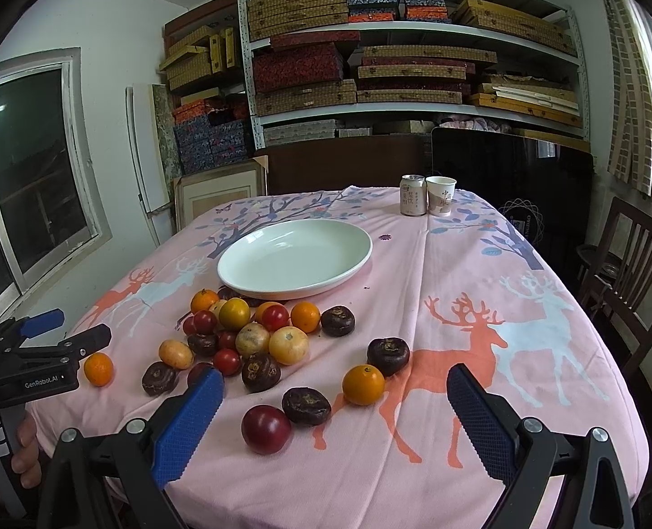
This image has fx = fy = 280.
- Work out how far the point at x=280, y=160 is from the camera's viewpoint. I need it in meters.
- around 1.437 m
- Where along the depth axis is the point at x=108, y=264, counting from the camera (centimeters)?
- around 115.5 cm
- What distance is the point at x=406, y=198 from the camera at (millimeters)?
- around 620 mm
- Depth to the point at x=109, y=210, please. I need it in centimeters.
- around 115.4 cm
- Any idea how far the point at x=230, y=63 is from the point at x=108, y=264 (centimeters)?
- around 132.7 cm
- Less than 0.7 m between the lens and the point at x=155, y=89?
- no
